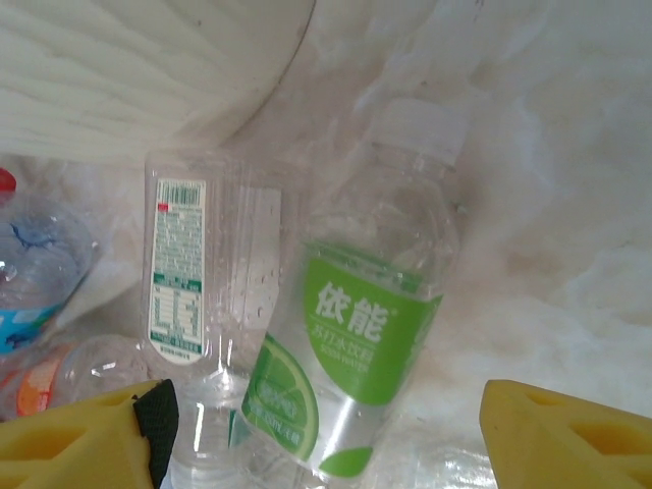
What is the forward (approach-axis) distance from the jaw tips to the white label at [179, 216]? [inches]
3.3 in
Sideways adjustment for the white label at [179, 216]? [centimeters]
left 6.0 cm
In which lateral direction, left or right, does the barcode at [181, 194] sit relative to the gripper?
left
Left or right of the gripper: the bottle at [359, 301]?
right
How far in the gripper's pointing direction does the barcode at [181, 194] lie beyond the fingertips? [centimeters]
8.8 cm
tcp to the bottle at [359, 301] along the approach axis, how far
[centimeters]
4.7 cm
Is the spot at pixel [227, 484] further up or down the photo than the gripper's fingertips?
down
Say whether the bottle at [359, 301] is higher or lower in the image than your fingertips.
higher
